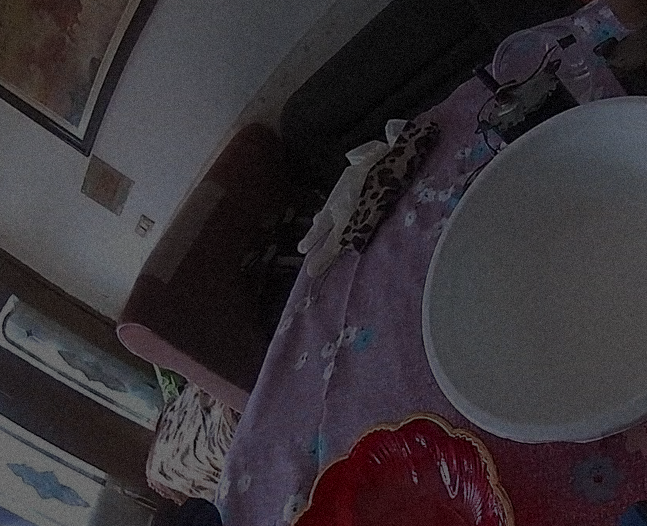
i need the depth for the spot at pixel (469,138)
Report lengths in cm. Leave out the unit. 44.0
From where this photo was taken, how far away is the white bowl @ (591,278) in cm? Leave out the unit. 19.6
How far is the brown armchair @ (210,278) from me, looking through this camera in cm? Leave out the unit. 144.2
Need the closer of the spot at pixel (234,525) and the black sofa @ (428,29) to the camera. spot at pixel (234,525)
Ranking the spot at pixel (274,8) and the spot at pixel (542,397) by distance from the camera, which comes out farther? spot at pixel (274,8)
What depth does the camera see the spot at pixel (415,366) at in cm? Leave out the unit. 28.8
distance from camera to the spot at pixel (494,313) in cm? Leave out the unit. 20.3
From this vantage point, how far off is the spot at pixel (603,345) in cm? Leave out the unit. 17.5
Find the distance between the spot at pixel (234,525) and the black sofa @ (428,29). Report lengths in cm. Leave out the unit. 131.8
